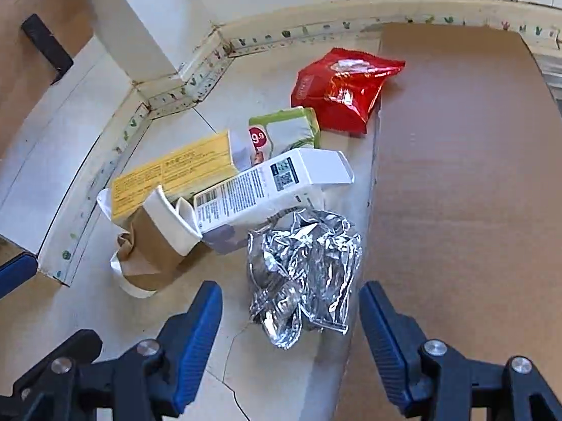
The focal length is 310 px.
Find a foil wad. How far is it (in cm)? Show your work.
Location: (304, 259)
Opposite edges: (249, 278), (353, 278)
Apparent size = 353 - 249 = 104 px
Real size ~ 5.7 cm
Depth = focal length * real size / apparent size = 310 * 5.7 / 104 = 17.0 cm
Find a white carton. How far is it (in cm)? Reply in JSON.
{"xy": [293, 179], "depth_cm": 19.6}
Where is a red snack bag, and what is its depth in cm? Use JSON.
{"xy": [340, 85], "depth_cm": 23.3}
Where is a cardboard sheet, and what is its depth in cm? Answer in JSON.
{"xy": [481, 245], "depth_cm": 15.8}
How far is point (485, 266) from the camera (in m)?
0.152
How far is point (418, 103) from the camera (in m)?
0.225
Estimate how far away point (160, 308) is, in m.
0.222
